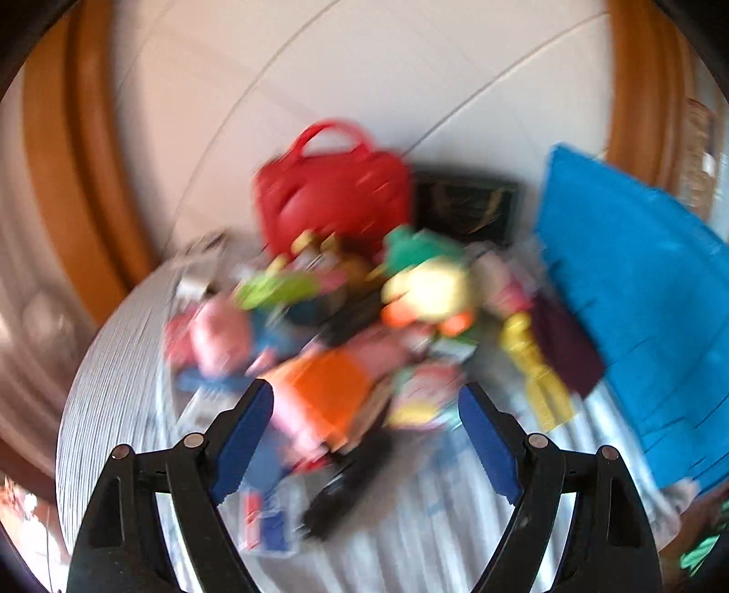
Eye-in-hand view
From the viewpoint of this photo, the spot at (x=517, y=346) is 39 cm away.
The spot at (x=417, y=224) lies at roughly 62 cm from the camera.
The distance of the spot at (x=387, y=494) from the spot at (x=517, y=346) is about 29 cm.
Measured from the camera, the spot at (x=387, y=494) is 26 cm away.
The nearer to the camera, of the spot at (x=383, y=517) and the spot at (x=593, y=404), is the spot at (x=383, y=517).
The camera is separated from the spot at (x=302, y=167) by 43 cm.
